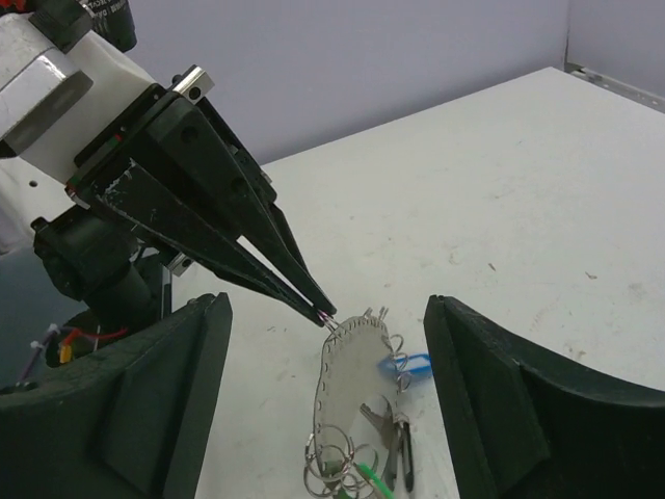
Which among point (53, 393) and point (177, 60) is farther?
point (177, 60)

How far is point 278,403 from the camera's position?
0.401 meters

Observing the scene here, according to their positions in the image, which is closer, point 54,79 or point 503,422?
point 503,422

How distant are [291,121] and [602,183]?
1.541 feet

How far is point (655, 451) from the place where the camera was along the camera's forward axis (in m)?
0.049

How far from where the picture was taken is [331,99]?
752 mm

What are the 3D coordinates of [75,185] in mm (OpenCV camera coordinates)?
(-104, -26, 183)

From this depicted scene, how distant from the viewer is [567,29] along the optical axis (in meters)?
0.797

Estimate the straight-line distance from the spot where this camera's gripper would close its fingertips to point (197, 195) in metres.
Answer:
0.093

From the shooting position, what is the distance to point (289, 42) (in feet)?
2.234

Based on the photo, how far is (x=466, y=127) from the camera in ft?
2.323

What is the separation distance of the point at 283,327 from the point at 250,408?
0.092m

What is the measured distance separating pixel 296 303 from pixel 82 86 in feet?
0.422

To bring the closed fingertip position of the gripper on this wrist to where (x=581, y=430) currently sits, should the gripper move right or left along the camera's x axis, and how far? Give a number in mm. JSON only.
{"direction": "right", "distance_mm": 34}

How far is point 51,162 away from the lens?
18.6 cm

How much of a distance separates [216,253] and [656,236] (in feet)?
1.486

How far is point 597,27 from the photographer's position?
0.736 meters

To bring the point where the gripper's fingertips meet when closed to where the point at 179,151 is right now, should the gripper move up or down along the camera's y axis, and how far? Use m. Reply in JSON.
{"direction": "up", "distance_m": 0.059}

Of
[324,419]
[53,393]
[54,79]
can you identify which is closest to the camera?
[53,393]

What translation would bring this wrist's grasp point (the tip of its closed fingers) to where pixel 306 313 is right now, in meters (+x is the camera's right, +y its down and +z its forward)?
(-0.012, 0.014, 0.079)

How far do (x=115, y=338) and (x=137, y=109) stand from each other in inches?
15.01

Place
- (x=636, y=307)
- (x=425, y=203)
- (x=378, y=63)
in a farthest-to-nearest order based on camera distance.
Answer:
(x=378, y=63) > (x=425, y=203) > (x=636, y=307)

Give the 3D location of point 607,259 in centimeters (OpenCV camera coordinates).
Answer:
(27.4, 1.0, 44.3)

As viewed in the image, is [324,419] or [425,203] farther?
[425,203]

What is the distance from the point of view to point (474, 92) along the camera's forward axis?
2.685 ft

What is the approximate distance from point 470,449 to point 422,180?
0.543m

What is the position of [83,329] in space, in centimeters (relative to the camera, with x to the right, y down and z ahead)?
(-29.2, 9.3, 52.9)
